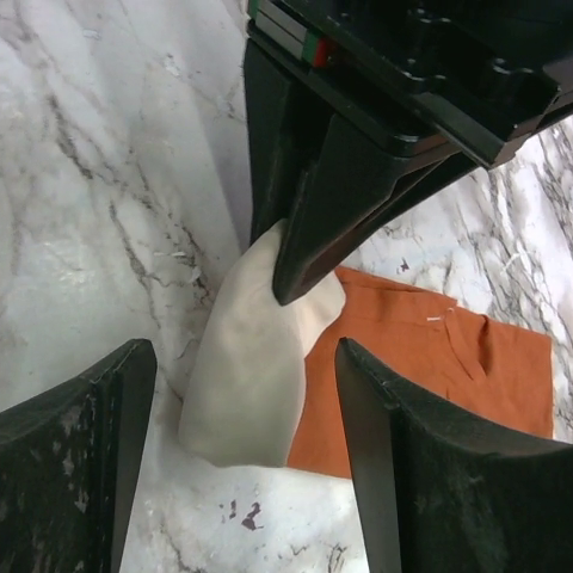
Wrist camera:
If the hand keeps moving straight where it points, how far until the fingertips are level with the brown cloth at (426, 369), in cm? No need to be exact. about 3 centimeters
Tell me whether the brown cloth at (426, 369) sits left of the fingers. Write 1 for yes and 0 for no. 0
